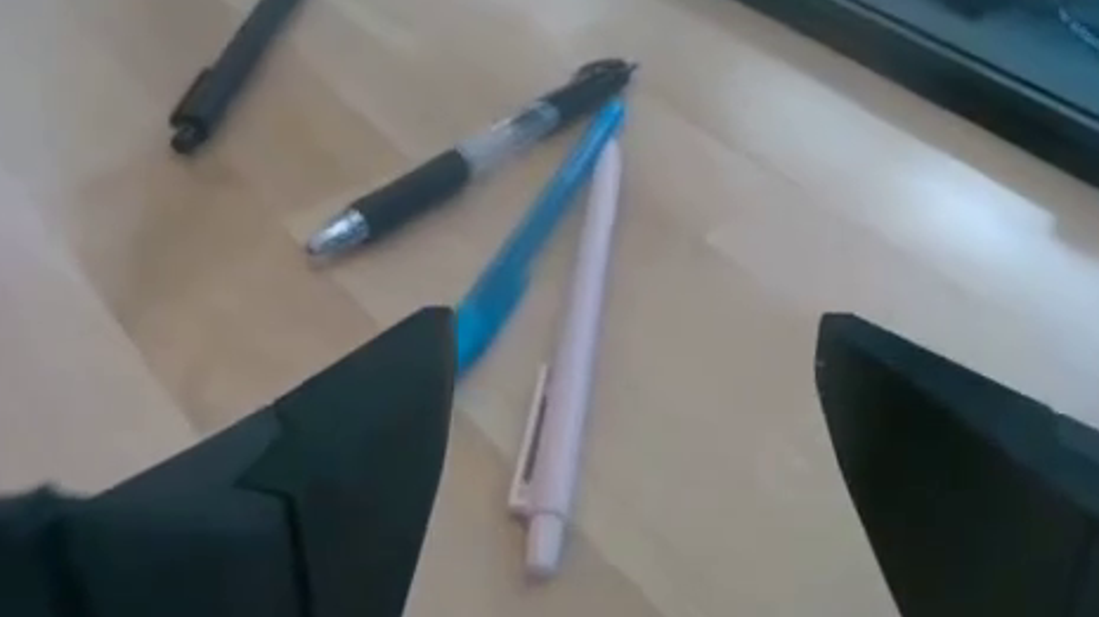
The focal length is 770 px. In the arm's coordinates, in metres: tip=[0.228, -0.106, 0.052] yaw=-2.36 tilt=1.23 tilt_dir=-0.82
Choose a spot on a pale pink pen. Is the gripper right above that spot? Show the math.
Pale pink pen: at (544, 485)
Spot straight below the gripper: (584, 585)
Error right in the image ≈ -0.009 m
Error up in the image ≈ 0.020 m
Image right, in the arm's axes = (cos(yaw), sin(yaw)) = (cos(-2.36), sin(-2.36)) = (-0.710, -0.704)
Image up, in the arm's axes = (-sin(yaw), cos(yaw)) = (0.704, -0.710)
Move = error right * image right + error up * image up = -0.009 * (-0.710, -0.704) + 0.020 * (0.704, -0.710) = (0.020, -0.008) m
Target = tip + move = (0.228, -0.106) + (0.020, -0.008) = (0.248, -0.114) m
Distance to move = sqrt(0.020^2 + (-0.008)^2) = 0.022 m
Lined up (within 0.02 m)? 0.022 >= 0.02, so no
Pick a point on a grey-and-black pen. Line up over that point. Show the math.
Grey-and-black pen: at (433, 183)
Spot straight below the gripper: (584, 585)
Error right in the image ≈ -0.044 m
Error up in the image ≈ 0.107 m
Image right, in the arm's axes = (cos(yaw), sin(yaw)) = (cos(-2.36), sin(-2.36)) = (-0.710, -0.704)
Image up, in the arm's axes = (-sin(yaw), cos(yaw)) = (0.704, -0.710)
Move = error right * image right + error up * image up = -0.044 * (-0.710, -0.704) + 0.107 * (0.704, -0.710) = (0.107, -0.045) m
Target = tip + move = (0.228, -0.106) + (0.107, -0.045) = (0.335, -0.151) m
Distance to move = sqrt(0.107^2 + (-0.045)^2) = 0.116 m
Already lined up (within 0.02 m)? 0.116 >= 0.02, so no
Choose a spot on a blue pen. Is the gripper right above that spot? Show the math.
Blue pen: at (485, 308)
Spot straight below the gripper: (584, 585)
Error right in the image ≈ -0.026 m
Error up in the image ≈ 0.069 m
Image right, in the arm's axes = (cos(yaw), sin(yaw)) = (cos(-2.36), sin(-2.36)) = (-0.710, -0.704)
Image up, in the arm's axes = (-sin(yaw), cos(yaw)) = (0.704, -0.710)
Move = error right * image right + error up * image up = -0.026 * (-0.710, -0.704) + 0.069 * (0.704, -0.710) = (0.067, -0.031) m
Target = tip + move = (0.228, -0.106) + (0.067, -0.031) = (0.295, -0.137) m
Distance to move = sqrt(0.067^2 + (-0.031)^2) = 0.074 m
Lined up (within 0.02 m)? 0.074 >= 0.02, so no
